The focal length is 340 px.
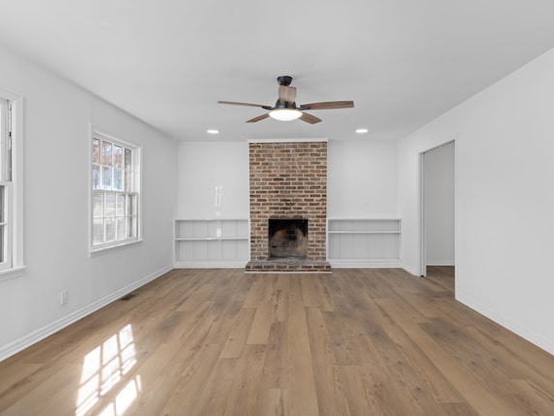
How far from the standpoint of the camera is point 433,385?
2205 millimetres

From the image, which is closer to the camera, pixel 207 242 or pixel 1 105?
pixel 1 105

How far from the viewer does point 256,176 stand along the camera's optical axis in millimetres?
6343

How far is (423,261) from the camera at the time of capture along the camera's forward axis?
554cm

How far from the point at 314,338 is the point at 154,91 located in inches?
118

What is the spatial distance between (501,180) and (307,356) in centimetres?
256

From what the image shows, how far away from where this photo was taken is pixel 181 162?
6.61m

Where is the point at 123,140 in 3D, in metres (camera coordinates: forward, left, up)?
(4.51, 2.02, 0.88)

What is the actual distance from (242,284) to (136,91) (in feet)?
9.80

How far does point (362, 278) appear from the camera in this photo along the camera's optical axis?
18.0 feet

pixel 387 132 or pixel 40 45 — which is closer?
pixel 40 45

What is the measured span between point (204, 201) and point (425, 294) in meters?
4.21

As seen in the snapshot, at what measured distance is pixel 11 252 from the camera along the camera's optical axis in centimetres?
281

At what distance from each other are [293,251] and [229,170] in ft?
6.59

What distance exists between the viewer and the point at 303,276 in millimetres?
5731

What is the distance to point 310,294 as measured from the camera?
4.51m

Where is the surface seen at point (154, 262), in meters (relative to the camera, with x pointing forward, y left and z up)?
(5.58, 1.99, -0.89)

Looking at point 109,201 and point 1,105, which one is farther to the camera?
point 109,201

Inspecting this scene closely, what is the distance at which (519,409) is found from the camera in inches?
75.9

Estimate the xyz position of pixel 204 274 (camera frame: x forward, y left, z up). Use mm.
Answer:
(5944, 1252, -1155)

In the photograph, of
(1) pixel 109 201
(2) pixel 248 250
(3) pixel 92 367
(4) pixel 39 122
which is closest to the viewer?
(3) pixel 92 367

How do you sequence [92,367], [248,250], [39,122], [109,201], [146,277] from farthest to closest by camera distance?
1. [248,250]
2. [146,277]
3. [109,201]
4. [39,122]
5. [92,367]

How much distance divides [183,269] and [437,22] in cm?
552
